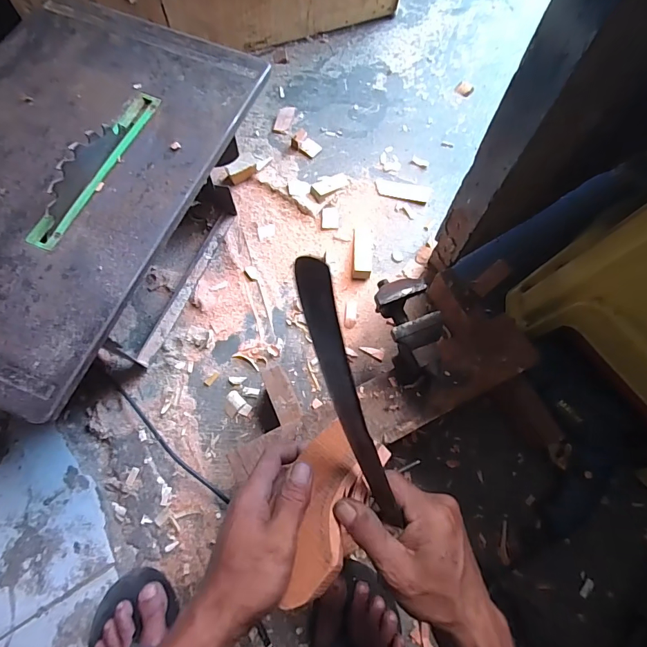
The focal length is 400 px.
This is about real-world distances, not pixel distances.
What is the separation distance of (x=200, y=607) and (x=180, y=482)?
327mm

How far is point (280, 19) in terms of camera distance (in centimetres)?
80.8

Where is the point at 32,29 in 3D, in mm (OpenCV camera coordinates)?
(-378, -382, 518)

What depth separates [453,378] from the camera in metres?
0.51

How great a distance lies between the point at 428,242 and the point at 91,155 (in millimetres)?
498

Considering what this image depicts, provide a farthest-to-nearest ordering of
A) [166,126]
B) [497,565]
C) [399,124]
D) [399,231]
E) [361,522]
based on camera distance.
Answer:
[399,124] → [399,231] → [497,565] → [166,126] → [361,522]

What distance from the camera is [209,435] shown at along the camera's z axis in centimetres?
59.3

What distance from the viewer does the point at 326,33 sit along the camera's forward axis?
33.78 inches

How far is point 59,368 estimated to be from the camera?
378mm

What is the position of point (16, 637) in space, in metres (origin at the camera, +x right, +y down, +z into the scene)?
(-0.382, 0.390, 0.496)

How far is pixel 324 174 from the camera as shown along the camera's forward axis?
739mm

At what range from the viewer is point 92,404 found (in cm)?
60.3

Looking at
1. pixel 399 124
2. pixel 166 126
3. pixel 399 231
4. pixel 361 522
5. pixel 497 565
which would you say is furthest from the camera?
pixel 399 124

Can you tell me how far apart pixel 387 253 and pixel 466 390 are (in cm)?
28.5

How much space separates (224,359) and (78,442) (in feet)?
0.78

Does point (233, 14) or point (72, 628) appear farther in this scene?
point (233, 14)

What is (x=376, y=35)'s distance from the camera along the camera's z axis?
0.86 metres

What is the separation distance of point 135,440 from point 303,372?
267 millimetres

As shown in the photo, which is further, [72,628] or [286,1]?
[286,1]

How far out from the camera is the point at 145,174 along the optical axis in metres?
0.45

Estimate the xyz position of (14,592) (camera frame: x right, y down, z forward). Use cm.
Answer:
(-39.5, 34.4, 51.1)

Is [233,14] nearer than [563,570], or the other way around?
[563,570]

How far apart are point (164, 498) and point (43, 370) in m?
0.28
